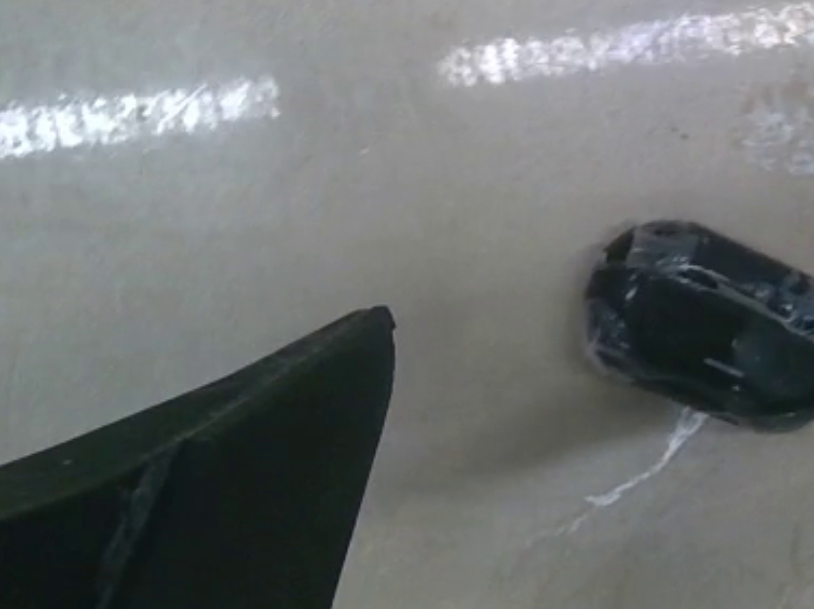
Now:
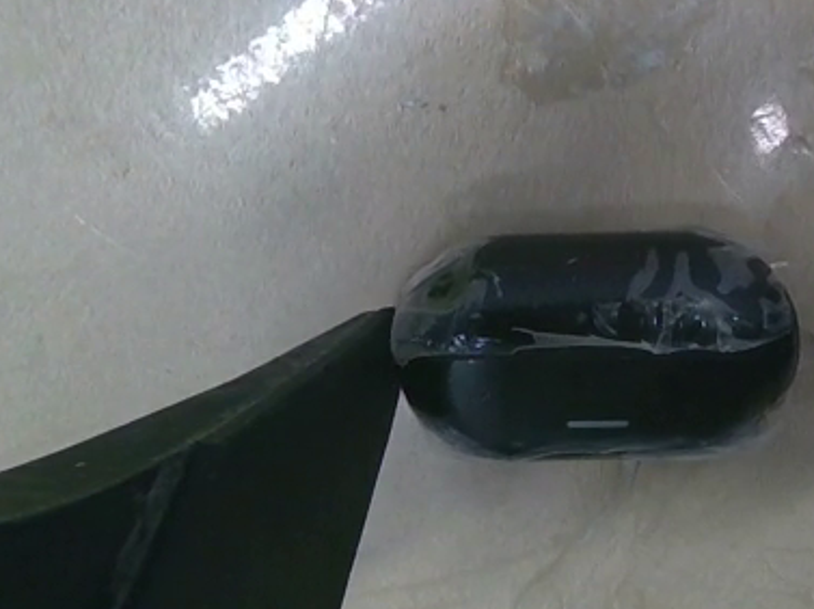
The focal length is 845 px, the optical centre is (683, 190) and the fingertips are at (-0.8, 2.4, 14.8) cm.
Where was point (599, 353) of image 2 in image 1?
[751, 314]
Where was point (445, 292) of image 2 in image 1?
[669, 234]
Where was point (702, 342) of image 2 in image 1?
[812, 334]
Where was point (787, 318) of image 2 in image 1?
out of view
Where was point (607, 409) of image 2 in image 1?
[735, 358]
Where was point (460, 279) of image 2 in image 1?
[681, 231]
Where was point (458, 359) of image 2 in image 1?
[661, 280]
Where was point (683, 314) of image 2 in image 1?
[808, 312]
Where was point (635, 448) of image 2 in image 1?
[727, 401]
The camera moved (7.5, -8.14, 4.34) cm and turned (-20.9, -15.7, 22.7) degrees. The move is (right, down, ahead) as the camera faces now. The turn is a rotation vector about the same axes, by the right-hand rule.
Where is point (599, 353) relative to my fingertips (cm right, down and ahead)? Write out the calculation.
Same point in image 1: (751, 314)
Lens distortion: small
With the camera's turn undone = (751, 314) rotated by (20.9, 15.7, -22.7) degrees = (979, -83)
Shift in y = -83 - 353 = -436 px
Pixels from centre = -83 - 190 = -273 px
Depth = (focal length · move down - pixels from centre · move ahead) / shift = (845 · (-8.14) - (-273) · 4.34) / (-436) = (-6878.3 - (-1184.82)) / (-436) = -5693.48 / (-436) = 13.1 cm
Right of the camera = (x - centre x) · depth / focal length = (599 - 683) · 13.1 / 845 = -1.3 cm
Down from the camera = (y - centre y) · depth / focal length = (353 - 190) · 13.1 / 845 = 2.5 cm
Offset = (right, down, depth) - fingertips = (-1.3, 2.5, 13.1) - (-0.8, 2.4, 14.8) = (-0.5, 0.1, -1.7) cm
Between the fingers? maybe
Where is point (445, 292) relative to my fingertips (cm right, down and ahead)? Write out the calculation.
Same point in image 1: (669, 234)
Lens distortion: small
With the camera's turn undone = (669, 234) rotated by (20.9, 15.7, -22.7) degrees = (862, -127)
Shift in y = -127 - 292 = -419 px
Pixels from centre = -127 - 190 = -317 px
Depth = (focal length · move down - pixels from centre · move ahead) / shift = (845 · (-8.14) - (-317) · 4.34) / (-419) = (-6878.3 - (-1375.78)) / (-419) = -5502.52 / (-419) = 13.1 cm
Right of the camera = (x - centre x) · depth / focal length = (445 - 683) · 13.1 / 845 = -3.7 cm
Down from the camera = (y - centre y) · depth / focal length = (292 - 190) · 13.1 / 845 = 1.6 cm
Offset = (right, down, depth) - fingertips = (-3.7, 1.6, 13.1) - (-0.8, 2.4, 14.8) = (-2.9, -0.8, -1.7) cm
Between the fingers? no
